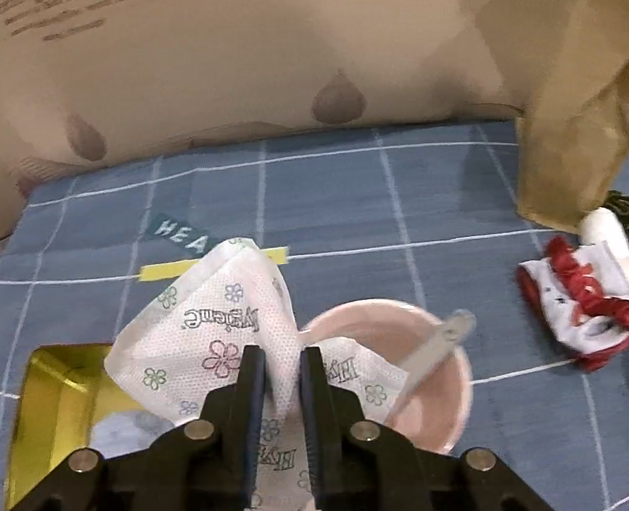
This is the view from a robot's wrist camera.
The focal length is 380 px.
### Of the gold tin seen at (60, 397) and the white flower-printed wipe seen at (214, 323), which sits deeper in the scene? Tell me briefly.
the gold tin

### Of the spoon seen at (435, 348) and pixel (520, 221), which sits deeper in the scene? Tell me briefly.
pixel (520, 221)

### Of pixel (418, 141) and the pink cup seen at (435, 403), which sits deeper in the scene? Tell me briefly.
pixel (418, 141)

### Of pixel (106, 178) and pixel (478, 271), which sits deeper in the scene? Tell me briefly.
pixel (106, 178)

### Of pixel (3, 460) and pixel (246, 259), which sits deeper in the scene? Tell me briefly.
pixel (3, 460)

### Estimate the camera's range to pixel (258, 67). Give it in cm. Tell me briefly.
Somewhere near 32.5 centimetres.

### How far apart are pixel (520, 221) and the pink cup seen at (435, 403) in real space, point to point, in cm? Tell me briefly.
Around 21.3 centimetres.

